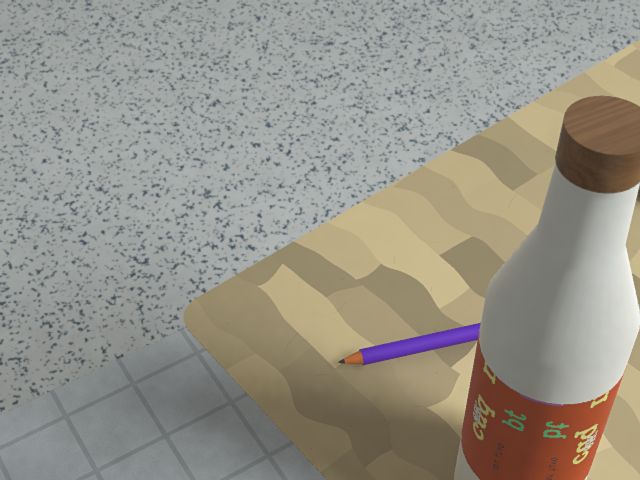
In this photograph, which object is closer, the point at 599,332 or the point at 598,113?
the point at 598,113

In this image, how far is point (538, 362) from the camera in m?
0.389

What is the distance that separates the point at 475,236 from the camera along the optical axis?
62.5 centimetres

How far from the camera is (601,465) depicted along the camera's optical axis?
516 mm

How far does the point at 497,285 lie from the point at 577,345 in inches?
1.54

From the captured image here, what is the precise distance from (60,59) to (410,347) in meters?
1.646

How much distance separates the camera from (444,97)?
1964 mm

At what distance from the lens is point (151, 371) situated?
557mm

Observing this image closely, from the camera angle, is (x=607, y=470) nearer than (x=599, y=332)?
No

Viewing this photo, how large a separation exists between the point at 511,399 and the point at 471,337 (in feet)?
0.498

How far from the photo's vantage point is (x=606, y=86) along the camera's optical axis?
72.5cm

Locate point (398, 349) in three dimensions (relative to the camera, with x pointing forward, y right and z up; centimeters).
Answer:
(55.6, 4.2, -5.9)

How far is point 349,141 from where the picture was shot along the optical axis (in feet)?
6.160

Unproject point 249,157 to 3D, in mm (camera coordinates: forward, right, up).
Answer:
(1848, -126, 147)

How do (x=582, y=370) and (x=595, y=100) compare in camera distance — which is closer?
(x=595, y=100)

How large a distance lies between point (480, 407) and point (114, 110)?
5.249 feet

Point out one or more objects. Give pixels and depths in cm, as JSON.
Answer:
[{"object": "pen", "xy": [414, 345], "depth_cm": 55.8}]

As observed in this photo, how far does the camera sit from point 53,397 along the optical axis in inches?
21.46
